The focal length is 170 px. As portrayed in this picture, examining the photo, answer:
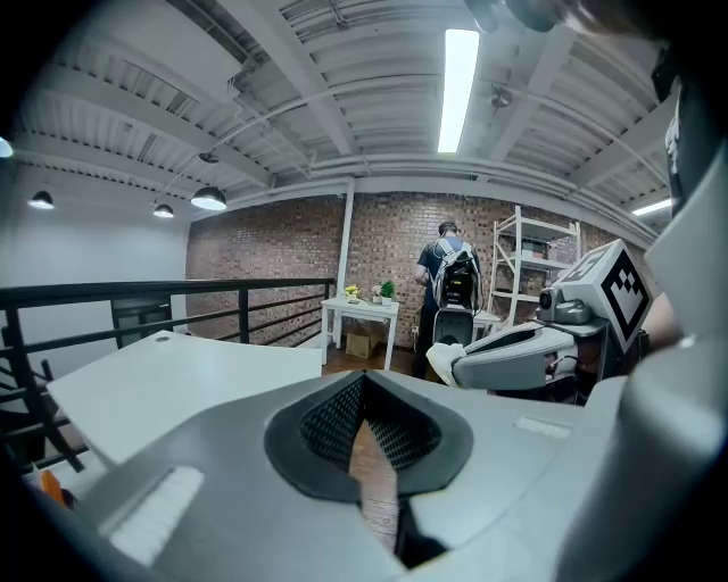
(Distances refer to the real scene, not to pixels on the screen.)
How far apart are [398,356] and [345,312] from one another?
42.12 inches

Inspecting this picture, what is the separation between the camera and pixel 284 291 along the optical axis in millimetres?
2987

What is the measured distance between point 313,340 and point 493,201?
3.323 metres

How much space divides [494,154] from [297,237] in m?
3.183

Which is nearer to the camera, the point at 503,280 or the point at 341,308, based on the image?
the point at 341,308

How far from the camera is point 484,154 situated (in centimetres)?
172.2

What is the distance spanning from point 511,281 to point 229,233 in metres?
5.655

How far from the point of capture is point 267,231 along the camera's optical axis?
3.051 m

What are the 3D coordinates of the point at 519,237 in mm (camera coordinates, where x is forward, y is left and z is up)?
(1494, -1706, 583)

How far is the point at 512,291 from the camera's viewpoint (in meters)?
2.057

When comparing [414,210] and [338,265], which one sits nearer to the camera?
[414,210]

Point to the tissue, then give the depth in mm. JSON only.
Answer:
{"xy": [446, 362], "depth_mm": 137}

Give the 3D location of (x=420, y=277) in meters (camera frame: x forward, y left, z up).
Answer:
(1.491, -0.487, 0.101)

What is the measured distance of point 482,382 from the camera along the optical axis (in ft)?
0.370

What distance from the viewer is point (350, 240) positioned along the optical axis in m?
2.627

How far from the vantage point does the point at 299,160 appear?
241.1 cm

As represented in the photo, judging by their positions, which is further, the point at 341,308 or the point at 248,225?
the point at 248,225

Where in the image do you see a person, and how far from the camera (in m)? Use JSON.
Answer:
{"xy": [431, 260], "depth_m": 1.406}

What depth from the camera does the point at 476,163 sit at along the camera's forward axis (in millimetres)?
1661
